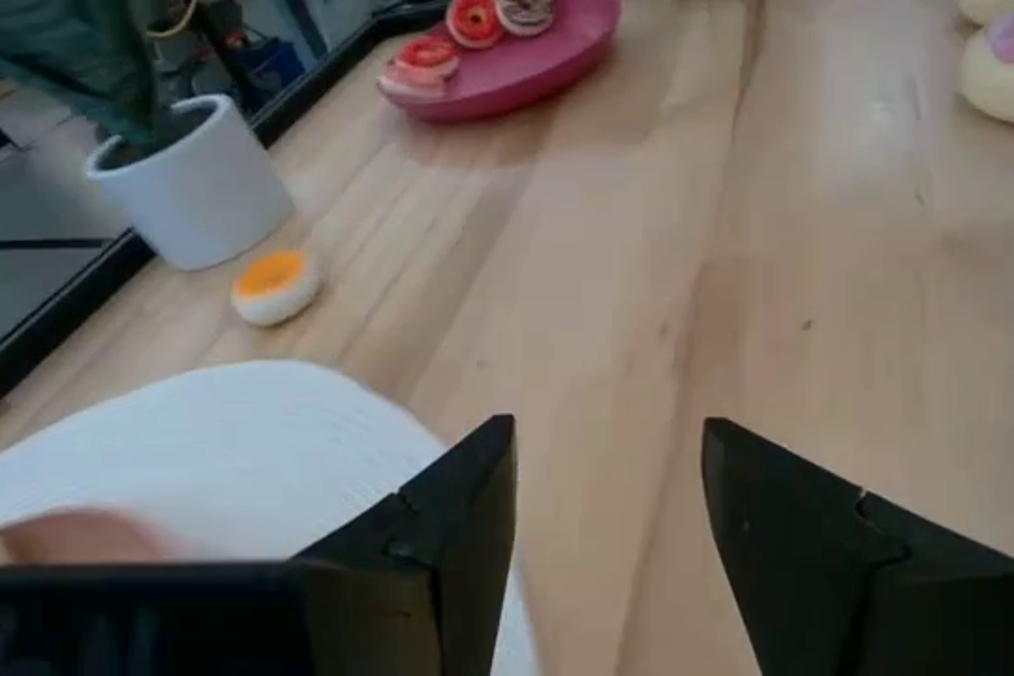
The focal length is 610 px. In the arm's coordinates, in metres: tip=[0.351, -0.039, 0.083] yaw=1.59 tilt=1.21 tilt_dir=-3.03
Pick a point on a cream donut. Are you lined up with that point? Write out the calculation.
Cream donut: at (275, 290)
Spot straight below the gripper: (666, 649)
Gap right in the picture ≈ -0.178 m
Gap up in the picture ≈ 0.186 m
Picture right, in the arm's axes = (cos(yaw), sin(yaw)) = (cos(1.59), sin(1.59)) = (-0.019, 1.000)
Picture up, in the arm's axes = (-sin(yaw), cos(yaw)) = (-1.000, -0.019)
Move = gap right × picture right + gap up × picture up = -0.178 × (-0.019, 1.000) + 0.186 × (-1.000, -0.019) = (-0.183, -0.182) m
New position = tip + move = (0.351, -0.039) + (-0.183, -0.182) = (0.168, -0.221) m
Length of the move = √((-0.183)² + (-0.182)²) = 0.258 m
Lined up (within 0.02 m)? 0.258 ≥ 0.02, so no
